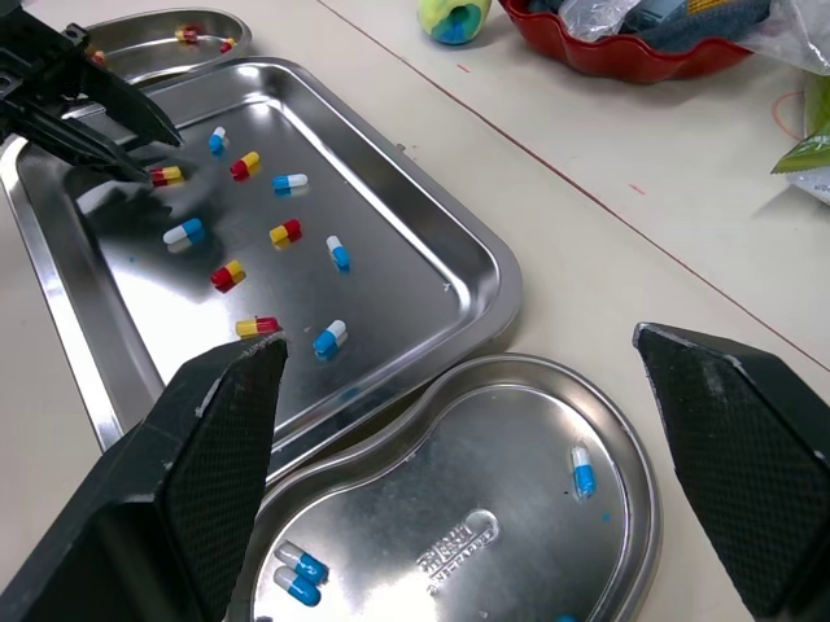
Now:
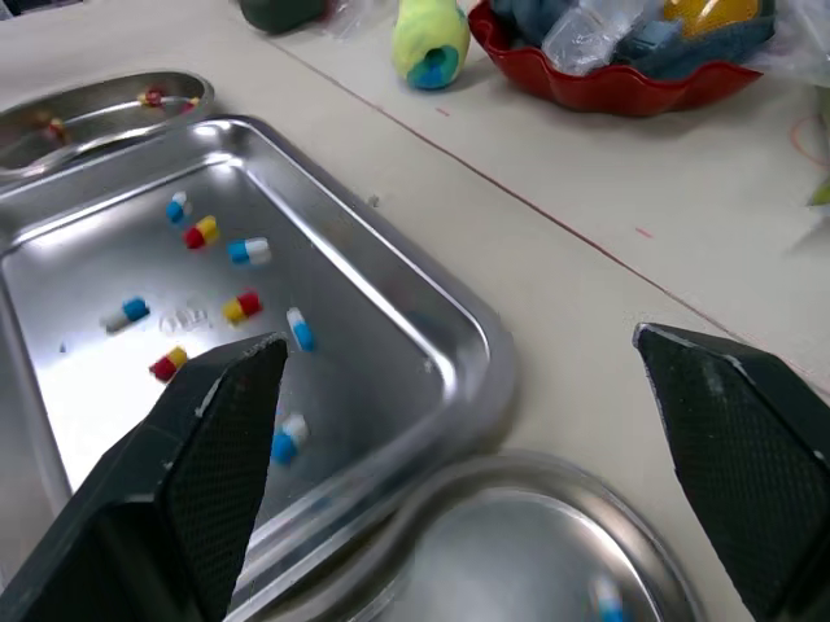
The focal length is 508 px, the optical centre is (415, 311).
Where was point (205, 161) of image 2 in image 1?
[245, 100]
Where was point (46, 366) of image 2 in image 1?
[120, 271]
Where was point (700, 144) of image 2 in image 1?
[694, 113]
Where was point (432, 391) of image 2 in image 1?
[450, 308]
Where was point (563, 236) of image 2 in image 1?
[566, 187]
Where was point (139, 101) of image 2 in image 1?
[176, 38]
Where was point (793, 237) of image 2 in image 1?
[762, 201]
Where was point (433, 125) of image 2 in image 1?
[454, 79]
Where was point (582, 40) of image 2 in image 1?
[596, 9]
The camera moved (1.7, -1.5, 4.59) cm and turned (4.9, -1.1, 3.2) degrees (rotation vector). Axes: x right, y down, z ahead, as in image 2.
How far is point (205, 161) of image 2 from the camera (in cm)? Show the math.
Same point in image 1: (245, 100)
Lens distortion: small
With the camera's turn undone = (245, 100) rotated by (-4.9, 1.1, -3.2) degrees = (251, 159)
Disparity in x = 251 − 205 = 46 px
Pixels from centre = 251 − 415 = -164 px
Depth = (focal length × move right − pixels from centre × move ahead) / disparity = (508 × 1.7 − (-164) × 4.59) / 46 = (863.6 − (-752.76)) / 46 = 1616.36 / 46 = 35.1 cm
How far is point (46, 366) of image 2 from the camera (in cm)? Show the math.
Same point in image 1: (120, 271)
Lens distortion: small
With the camera's turn undone = (120, 271) rotated by (-4.9, 1.1, -3.2) degrees = (133, 331)
Disparity in x = 133 − 46 = 87 px
Pixels from centre = 133 − 415 = -282 px
Depth = (focal length × move right − pixels from centre × move ahead) / disparity = (508 × 1.7 − (-282) × 4.59) / 87 = (863.6 − (-1294.38)) / 87 = 2157.98 / 87 = 24.8 cm
